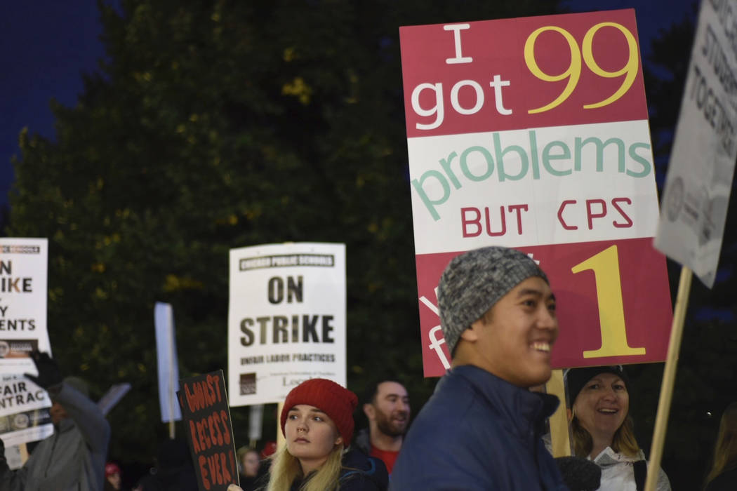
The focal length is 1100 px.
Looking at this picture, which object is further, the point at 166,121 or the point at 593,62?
the point at 166,121

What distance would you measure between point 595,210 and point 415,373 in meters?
13.1

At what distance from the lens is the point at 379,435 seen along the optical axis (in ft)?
23.6

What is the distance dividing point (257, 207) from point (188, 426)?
14.0m

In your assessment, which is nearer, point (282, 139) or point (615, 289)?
point (615, 289)

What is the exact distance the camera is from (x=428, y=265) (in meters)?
4.59

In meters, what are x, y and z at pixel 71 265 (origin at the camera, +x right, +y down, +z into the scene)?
(-5.12, 0.34, 19.00)

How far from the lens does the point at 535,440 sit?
252 cm

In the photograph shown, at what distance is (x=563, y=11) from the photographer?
68.5 feet

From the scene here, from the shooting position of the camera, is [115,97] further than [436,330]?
Yes

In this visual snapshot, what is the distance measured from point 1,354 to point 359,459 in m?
5.95

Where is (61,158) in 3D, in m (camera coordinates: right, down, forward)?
(-5.62, -1.59, 20.17)

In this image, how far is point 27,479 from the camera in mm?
7133

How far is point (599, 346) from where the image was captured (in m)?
4.46

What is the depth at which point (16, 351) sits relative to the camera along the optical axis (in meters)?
9.48

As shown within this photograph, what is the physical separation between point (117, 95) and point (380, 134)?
508 centimetres

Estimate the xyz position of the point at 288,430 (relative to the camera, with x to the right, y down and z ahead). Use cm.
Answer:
(-32, 74, 443)

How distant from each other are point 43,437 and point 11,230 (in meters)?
11.3

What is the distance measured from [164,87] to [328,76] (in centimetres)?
293

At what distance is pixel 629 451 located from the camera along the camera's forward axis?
4418mm

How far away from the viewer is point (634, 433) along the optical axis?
14.7 ft
